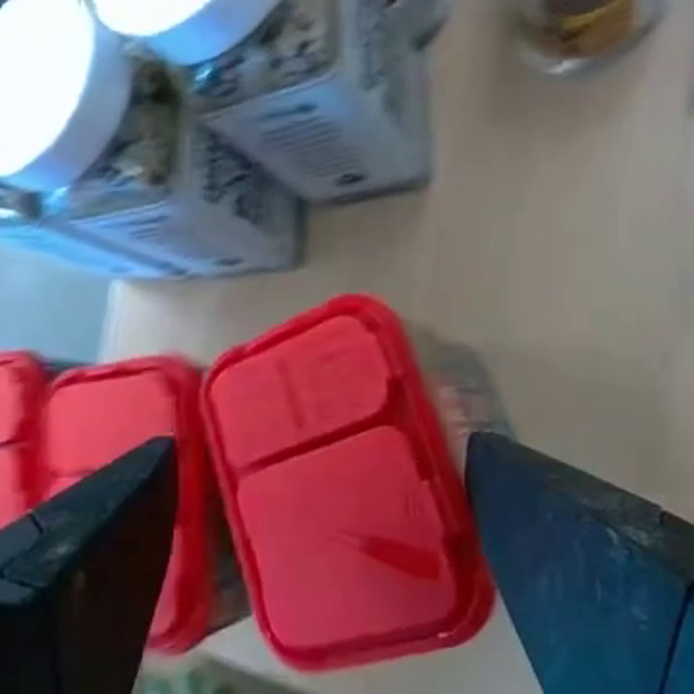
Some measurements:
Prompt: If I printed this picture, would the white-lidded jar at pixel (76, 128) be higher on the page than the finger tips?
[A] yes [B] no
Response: [A] yes

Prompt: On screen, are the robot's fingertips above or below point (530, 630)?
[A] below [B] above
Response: [B] above

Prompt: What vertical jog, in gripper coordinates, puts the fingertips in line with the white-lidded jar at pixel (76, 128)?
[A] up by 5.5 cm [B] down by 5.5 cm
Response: [A] up by 5.5 cm

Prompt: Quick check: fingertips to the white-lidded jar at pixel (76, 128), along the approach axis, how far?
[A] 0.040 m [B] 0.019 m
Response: [A] 0.040 m

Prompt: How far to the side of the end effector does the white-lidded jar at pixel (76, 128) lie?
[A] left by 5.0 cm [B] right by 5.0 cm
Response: [A] left by 5.0 cm

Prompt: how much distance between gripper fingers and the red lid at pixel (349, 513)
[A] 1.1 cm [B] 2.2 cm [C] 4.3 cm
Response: [A] 1.1 cm

